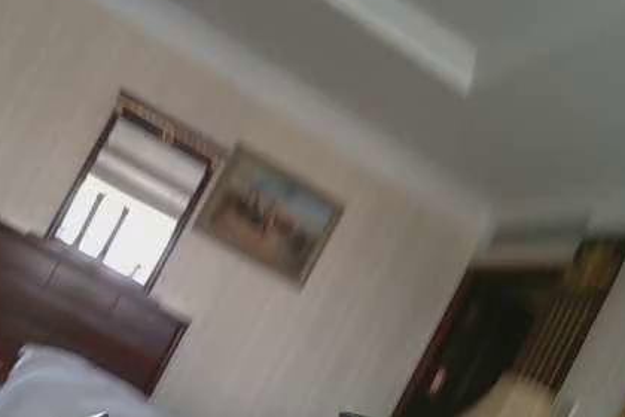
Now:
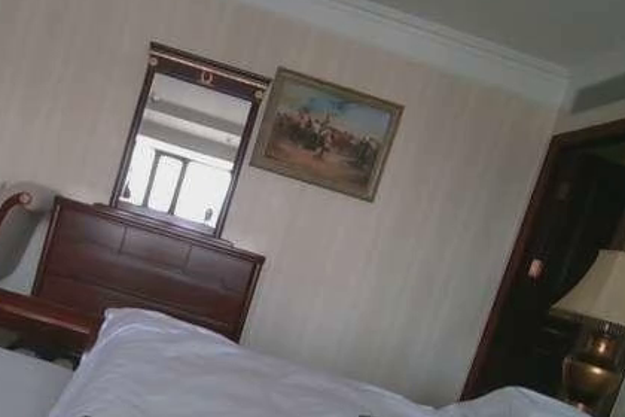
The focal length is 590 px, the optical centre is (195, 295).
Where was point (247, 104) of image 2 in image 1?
[201, 171]
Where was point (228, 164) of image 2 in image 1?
[169, 224]
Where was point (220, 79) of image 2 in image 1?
[180, 141]
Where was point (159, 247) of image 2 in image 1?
[86, 291]
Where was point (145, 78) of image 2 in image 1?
[107, 122]
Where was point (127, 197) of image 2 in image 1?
[60, 234]
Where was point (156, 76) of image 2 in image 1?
[119, 123]
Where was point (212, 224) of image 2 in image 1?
[140, 279]
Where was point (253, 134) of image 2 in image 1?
[201, 202]
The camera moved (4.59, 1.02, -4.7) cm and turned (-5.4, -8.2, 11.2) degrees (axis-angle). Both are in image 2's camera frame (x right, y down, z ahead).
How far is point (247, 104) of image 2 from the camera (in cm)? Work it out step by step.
Match in image 1: (201, 171)
Lens distortion: small
Corrected for the turn = (201, 171) rotated by (5.4, 8.2, -11.2) degrees = (256, 103)
Disparity in x = 256 − 247 = 9 px, too small to triangulate
Depth ≈ 348.5 cm
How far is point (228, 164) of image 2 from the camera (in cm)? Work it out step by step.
Match in image 1: (169, 224)
Lens distortion: small
Corrected for the turn = (169, 224) rotated by (5.4, 8.2, -11.2) degrees = (234, 165)
Disparity in x = 234 − 228 = 6 px, too small to triangulate
Depth ≈ 352.2 cm
